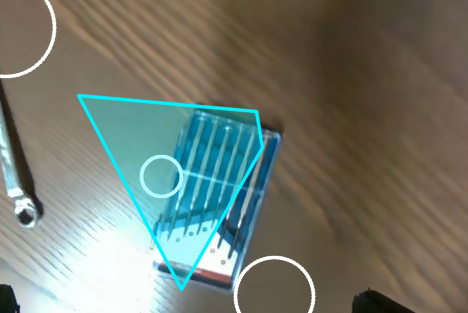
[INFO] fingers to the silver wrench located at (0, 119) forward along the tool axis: 193 mm
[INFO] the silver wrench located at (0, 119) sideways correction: Left 145 mm
